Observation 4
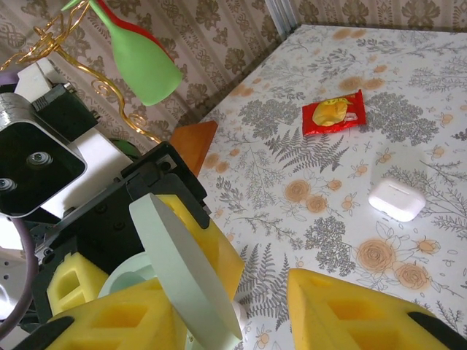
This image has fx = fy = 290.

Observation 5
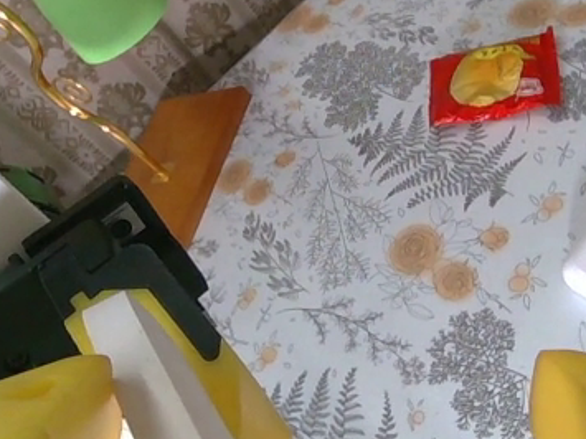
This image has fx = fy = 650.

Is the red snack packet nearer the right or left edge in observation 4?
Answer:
right
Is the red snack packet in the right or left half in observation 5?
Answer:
right
